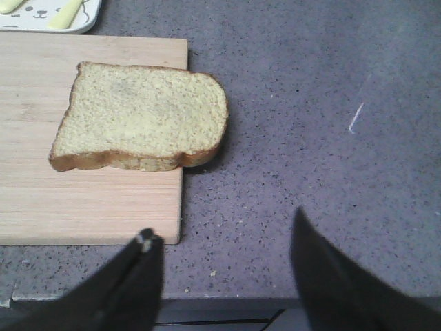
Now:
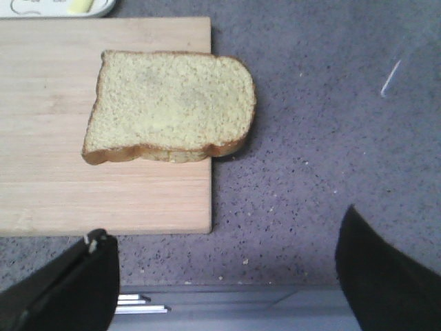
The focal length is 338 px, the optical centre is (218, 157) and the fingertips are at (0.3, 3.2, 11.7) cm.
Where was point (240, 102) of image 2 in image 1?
[213, 115]
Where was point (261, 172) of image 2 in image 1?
[232, 184]
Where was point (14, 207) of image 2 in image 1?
out of view
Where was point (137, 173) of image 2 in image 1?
[105, 181]
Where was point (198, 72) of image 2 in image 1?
[172, 86]
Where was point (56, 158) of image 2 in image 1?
[21, 164]
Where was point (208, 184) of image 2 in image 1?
[178, 193]
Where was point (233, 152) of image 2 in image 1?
[204, 162]
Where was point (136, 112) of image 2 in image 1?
[109, 120]
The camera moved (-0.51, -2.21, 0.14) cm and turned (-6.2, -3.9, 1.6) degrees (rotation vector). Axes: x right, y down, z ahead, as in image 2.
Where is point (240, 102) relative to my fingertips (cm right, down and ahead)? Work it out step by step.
Same point in image 1: (213, 115)
Lens distortion: small
With the camera's turn undone = (213, 115) rotated by (6.2, 3.9, -1.6) degrees = (234, 77)
Disparity in y = 77 - 102 = -25 px
Pixels from centre = 77 - 157 = -80 px
Depth = (focal length * move down - pixels from centre * move ahead) / disparity = (338 * (-2.21) - (-80) * 0.14) / (-25) = (-746.98 - (-11.2)) / (-25) = -735.78 / (-25) = 29.4 cm
Right of the camera = (x - centre x) * depth / focal length = (240 - 218) * 29.4 / 338 = 1.9 cm
Down from the camera = (y - centre y) * depth / focal length = (102 - 157) * 29.4 / 338 = -4.8 cm
Offset = (right, down, depth) - fingertips = (1.9, -4.8, 29.4) - (0.3, 3.2, 11.7) = (1.6, -8.0, 17.7) cm
Is that point where the fingertips would close? no
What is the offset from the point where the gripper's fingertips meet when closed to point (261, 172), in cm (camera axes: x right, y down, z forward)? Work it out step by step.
Same point in image 1: (232, 184)
Lens distortion: small
With the camera's turn undone = (232, 184) rotated by (6.2, 3.9, -1.6) degrees = (255, 147)
Disparity in y = 147 - 172 = -25 px
Pixels from centre = 147 - 157 = -10 px
Depth = (focal length * move down - pixels from centre * move ahead) / disparity = (338 * (-2.21) - (-10) * 0.14) / (-25) = (-746.98 - (-1.4)) / (-25) = -745.58 / (-25) = 29.8 cm
Right of the camera = (x - centre x) * depth / focal length = (261 - 218) * 29.8 / 338 = 3.8 cm
Down from the camera = (y - centre y) * depth / focal length = (172 - 157) * 29.8 / 338 = 1.3 cm
Offset = (right, down, depth) - fingertips = (3.8, 1.3, 29.8) - (0.3, 3.2, 11.7) = (3.5, -1.9, 18.1) cm
Is that point where the fingertips would close? no
